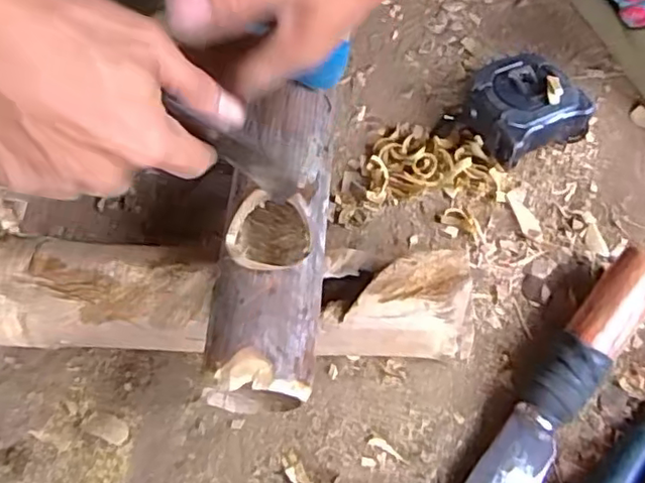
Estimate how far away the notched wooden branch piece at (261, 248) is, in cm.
39.7
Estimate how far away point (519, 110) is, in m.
0.479
